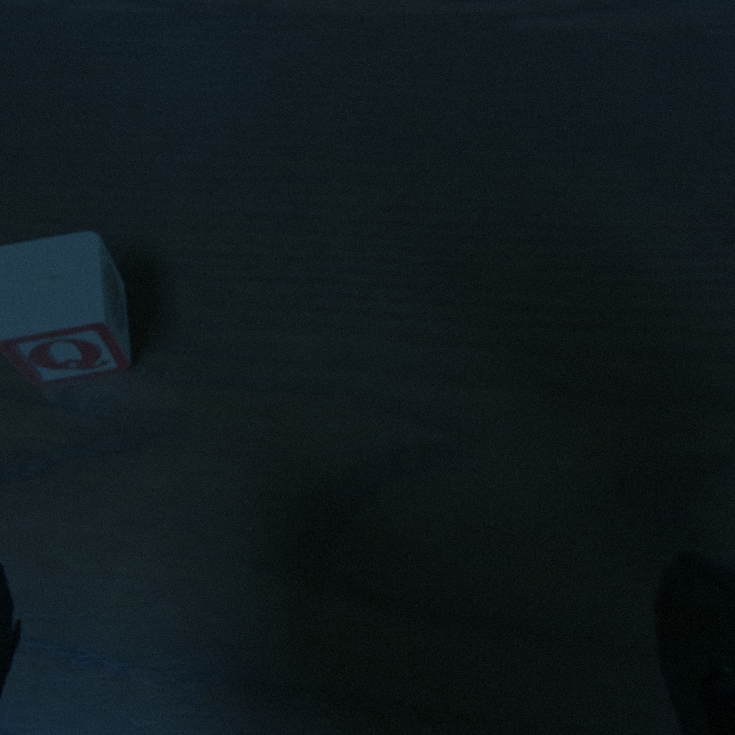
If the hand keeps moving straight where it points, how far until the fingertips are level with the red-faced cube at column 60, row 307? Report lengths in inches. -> 3.7 inches
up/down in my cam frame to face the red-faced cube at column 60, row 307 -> up
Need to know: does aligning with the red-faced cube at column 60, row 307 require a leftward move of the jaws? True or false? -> true
